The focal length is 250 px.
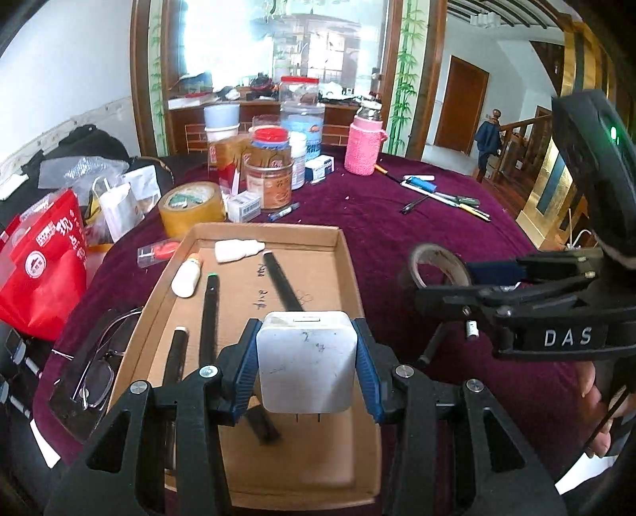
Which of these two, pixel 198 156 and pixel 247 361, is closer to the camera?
pixel 247 361

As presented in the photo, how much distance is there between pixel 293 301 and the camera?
0.833 feet

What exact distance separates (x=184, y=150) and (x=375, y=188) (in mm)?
1275

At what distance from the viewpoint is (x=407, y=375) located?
0.230 ft

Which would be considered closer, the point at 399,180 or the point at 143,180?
the point at 399,180

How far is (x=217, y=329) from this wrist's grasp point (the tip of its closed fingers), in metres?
0.14

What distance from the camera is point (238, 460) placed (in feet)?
0.46

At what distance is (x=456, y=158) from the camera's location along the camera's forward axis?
12.217 ft

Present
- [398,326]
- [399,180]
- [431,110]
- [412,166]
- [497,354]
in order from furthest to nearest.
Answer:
[431,110]
[412,166]
[399,180]
[398,326]
[497,354]

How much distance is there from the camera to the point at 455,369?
0.715 feet

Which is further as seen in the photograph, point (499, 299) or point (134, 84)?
point (134, 84)

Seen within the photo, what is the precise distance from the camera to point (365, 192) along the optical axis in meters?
0.50

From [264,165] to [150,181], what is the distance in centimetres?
86.9

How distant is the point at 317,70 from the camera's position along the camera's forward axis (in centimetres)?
109.1

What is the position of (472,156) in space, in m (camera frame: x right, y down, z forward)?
(3.518, -2.197, 3.952)

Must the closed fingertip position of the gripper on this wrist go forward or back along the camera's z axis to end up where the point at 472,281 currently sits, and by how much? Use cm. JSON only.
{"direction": "forward", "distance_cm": 2.4}

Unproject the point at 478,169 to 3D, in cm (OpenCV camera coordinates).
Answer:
(240.4, -127.0, 260.8)

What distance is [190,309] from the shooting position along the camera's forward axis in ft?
0.82

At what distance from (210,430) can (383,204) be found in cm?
48.5

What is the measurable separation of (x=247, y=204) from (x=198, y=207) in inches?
3.08

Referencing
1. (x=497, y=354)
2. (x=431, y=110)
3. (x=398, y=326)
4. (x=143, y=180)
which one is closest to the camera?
(x=497, y=354)

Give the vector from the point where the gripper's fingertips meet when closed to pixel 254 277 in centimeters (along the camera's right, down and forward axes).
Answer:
(-6.1, -1.5, 16.1)

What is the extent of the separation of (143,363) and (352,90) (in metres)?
1.57

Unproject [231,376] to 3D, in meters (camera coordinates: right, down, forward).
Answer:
(-0.025, 0.039, 0.073)

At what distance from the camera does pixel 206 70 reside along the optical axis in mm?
930

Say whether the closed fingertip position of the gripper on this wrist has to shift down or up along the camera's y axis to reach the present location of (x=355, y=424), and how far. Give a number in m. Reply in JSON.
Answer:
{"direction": "down", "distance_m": 0.097}

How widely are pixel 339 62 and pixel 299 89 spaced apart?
1043mm
